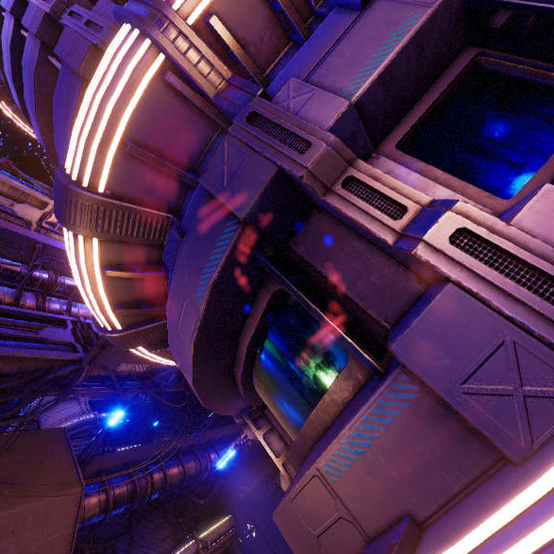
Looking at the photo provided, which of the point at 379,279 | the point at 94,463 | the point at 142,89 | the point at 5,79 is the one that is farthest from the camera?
the point at 94,463

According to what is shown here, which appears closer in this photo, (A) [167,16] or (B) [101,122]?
(A) [167,16]

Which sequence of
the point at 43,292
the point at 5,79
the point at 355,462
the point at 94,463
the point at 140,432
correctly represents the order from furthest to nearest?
the point at 140,432
the point at 94,463
the point at 43,292
the point at 5,79
the point at 355,462

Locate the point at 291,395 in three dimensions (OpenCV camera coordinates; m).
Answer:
(0.16, 1.37, 3.45)

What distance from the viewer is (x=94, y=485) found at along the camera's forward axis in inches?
546

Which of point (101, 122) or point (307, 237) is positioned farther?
point (101, 122)

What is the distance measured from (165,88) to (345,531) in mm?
4197

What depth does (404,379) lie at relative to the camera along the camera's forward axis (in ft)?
5.92

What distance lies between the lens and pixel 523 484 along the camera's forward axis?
120cm

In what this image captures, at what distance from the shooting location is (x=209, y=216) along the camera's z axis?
2.98 meters

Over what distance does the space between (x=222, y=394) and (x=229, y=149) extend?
3359 mm

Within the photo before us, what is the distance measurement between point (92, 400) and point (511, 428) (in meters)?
45.7

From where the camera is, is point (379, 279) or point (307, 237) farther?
point (307, 237)

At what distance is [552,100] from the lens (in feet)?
8.57

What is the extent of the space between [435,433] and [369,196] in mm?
1573

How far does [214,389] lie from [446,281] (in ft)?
11.5

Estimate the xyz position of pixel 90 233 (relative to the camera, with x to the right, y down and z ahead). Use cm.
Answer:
(-216, -50, 354)

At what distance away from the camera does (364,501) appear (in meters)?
1.96

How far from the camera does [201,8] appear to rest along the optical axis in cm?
295

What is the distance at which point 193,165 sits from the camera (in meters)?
3.62

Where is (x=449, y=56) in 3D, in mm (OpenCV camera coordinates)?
(1658, -2116, 2886)

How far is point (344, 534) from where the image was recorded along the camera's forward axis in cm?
212

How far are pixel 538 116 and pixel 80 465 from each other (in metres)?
18.4
